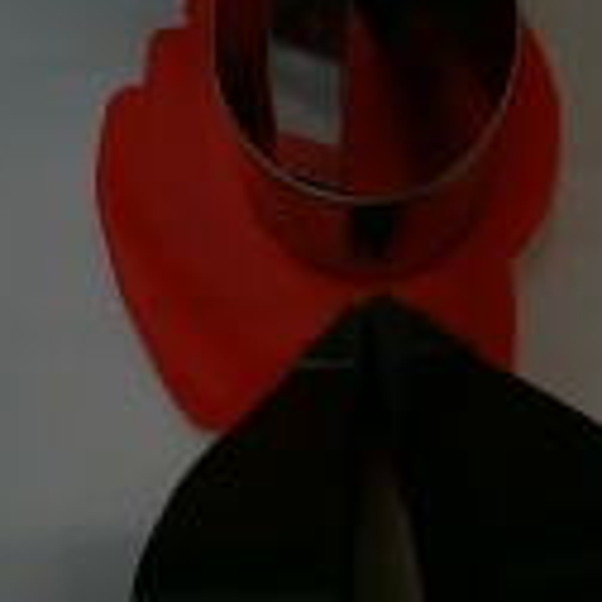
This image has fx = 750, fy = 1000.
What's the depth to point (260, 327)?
About 139 millimeters from the camera.
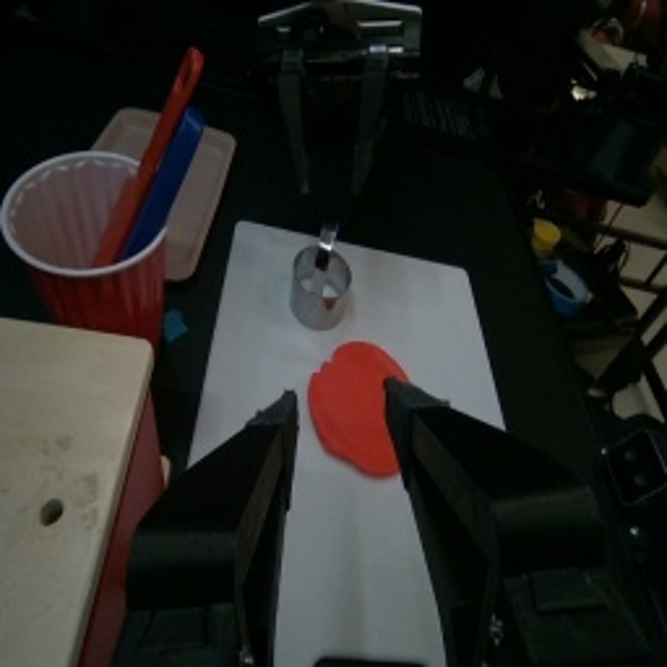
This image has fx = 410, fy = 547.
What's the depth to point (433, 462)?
About 101 millimeters from the camera.
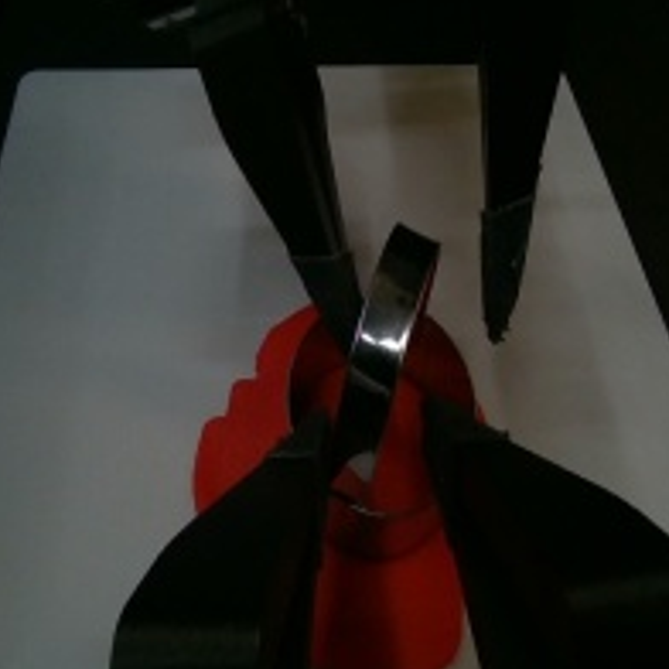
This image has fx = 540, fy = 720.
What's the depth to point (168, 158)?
About 198 millimeters from the camera.
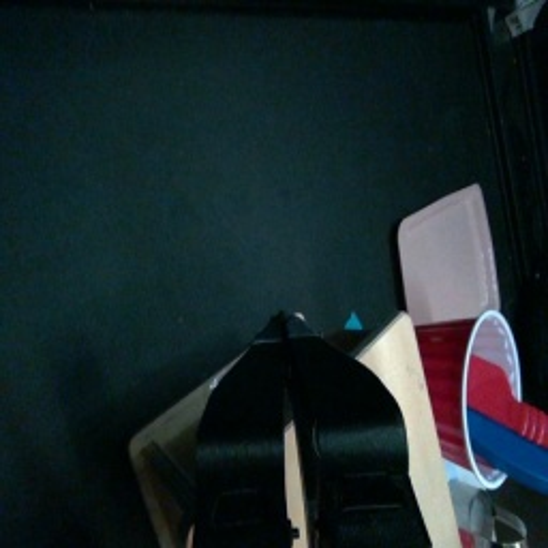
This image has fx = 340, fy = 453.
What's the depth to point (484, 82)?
About 548 millimeters from the camera.
